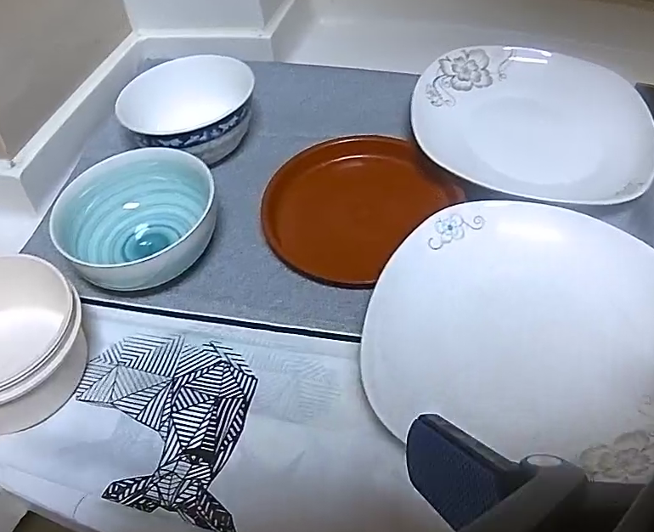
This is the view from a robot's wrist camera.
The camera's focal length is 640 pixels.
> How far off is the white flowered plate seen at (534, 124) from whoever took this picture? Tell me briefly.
Looks like 19.7 in.
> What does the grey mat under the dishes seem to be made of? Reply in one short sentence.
It seems to be made of a soft woven fabric.
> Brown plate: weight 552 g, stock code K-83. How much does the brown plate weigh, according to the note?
552 g
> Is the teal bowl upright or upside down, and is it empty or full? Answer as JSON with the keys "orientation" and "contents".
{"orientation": "upright", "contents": "empty"}
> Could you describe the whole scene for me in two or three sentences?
Several bowls and plates are set out on a counter covered by a grey mat and a white cloth with a black geometric print. The bowls are on the left, a round brown plate is in the middle, and two white plates with floral designs are on the right. Part of a dark gripper shows at the bottom right.
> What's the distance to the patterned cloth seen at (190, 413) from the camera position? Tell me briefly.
Around 13.7 in.
